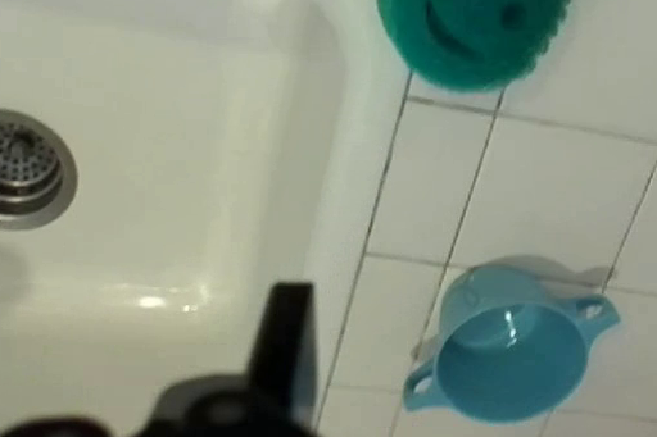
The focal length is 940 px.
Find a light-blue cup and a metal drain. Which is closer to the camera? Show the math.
Light-blue cup: at (502, 369), depth ~ 63.0 cm
Metal drain: at (0, 162), depth ~ 75.7 cm
Depths: 63.0 < 75.7
Closer: light-blue cup
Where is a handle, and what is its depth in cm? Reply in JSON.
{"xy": [422, 395], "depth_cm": 59.5}
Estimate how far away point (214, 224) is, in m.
0.81
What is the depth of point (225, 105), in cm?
74.9
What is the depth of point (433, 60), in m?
0.50
